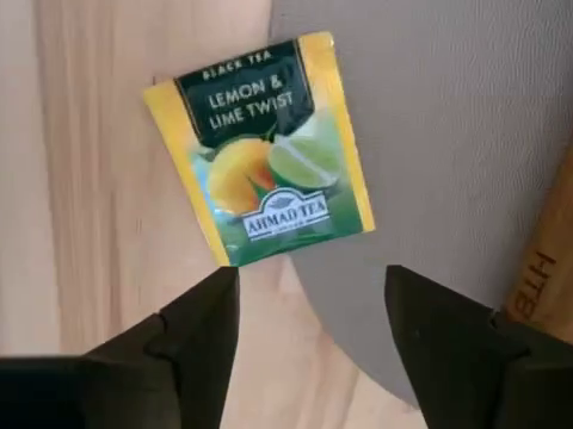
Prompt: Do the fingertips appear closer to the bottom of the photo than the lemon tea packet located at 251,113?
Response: yes

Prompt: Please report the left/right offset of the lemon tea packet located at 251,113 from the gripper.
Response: 0.02 m left

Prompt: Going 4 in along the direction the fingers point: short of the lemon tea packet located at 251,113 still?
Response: no

